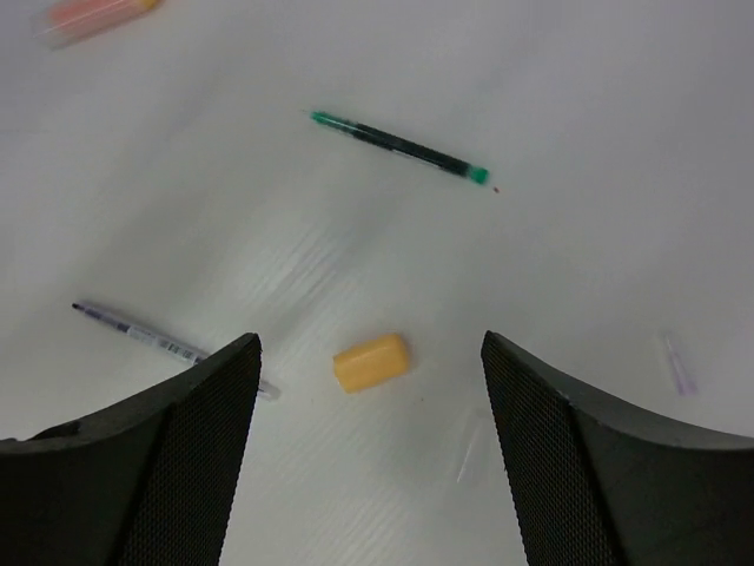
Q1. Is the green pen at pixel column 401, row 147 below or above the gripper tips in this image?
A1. Above

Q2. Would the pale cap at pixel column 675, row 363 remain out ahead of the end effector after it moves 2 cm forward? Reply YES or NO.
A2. YES

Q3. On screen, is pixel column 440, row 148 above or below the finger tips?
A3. Above

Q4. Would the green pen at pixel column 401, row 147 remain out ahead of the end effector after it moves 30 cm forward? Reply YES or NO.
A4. NO

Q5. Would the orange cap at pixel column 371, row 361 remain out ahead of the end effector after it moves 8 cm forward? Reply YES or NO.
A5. NO

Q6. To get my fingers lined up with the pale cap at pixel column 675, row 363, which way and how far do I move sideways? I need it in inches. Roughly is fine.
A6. Right: 7 in

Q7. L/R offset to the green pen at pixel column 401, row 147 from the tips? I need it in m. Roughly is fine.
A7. Right: 0.02 m

